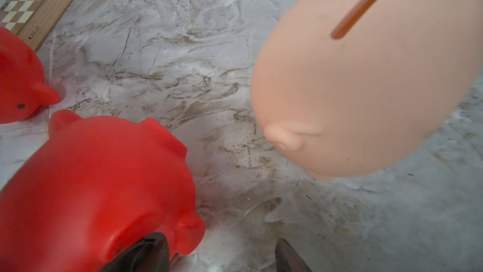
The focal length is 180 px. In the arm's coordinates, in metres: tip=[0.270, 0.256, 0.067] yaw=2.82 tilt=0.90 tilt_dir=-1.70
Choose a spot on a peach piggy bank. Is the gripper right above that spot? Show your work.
Peach piggy bank: at (369, 61)
Spot straight below the gripper: (239, 243)
Error right in the picture ≈ 0.065 m
Error up in the picture ≈ 0.061 m
Picture right, in the arm's axes = (cos(yaw), sin(yaw)) = (cos(2.82), sin(2.82)) = (-0.949, 0.316)
Picture up, in the arm's axes = (-sin(yaw), cos(yaw)) = (-0.316, -0.949)
Move = error right × picture right + error up × picture up = 0.065 × (-0.949, 0.316) + 0.061 × (-0.316, -0.949) = (-0.081, -0.037) m
New position = tip + move = (0.270, 0.256) + (-0.081, -0.037) = (0.189, 0.219) m
Length of the move = √((-0.081)² + (-0.037)²) = 0.089 m
Lined up (within 0.02 m)? 0.089 ≥ 0.02, so no
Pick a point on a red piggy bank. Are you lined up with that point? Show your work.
Red piggy bank: at (102, 188)
Spot straight below the gripper: (239, 243)
Error right in the picture ≈ -0.046 m
Error up in the picture ≈ 0.024 m
Picture right, in the arm's axes = (cos(yaw), sin(yaw)) = (cos(2.82), sin(2.82)) = (-0.949, 0.316)
Picture up, in the arm's axes = (-sin(yaw), cos(yaw)) = (-0.316, -0.949)
Move = error right × picture right + error up × picture up = -0.046 × (-0.949, 0.316) + 0.024 × (-0.316, -0.949) = (0.036, -0.037) m
New position = tip + move = (0.270, 0.256) + (0.036, -0.037) = (0.306, 0.219) m
Length of the move = √(0.036² + (-0.037)²) = 0.052 m
Lined up (within 0.02 m)? 0.052 ≥ 0.02, so no
